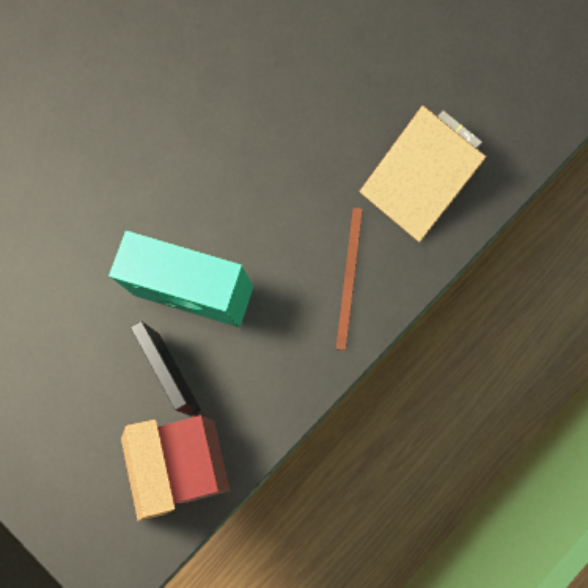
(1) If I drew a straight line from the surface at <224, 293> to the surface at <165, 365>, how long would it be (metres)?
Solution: 0.107
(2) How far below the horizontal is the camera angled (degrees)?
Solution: 77
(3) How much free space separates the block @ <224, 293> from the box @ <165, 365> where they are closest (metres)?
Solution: 0.036
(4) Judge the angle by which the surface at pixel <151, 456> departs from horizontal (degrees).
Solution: 19
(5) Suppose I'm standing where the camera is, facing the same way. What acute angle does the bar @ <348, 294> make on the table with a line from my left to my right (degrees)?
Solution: 83
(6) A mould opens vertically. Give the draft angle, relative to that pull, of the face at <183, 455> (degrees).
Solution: 90
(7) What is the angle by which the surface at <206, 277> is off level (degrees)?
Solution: 0
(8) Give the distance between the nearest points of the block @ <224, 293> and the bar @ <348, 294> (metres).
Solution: 0.113
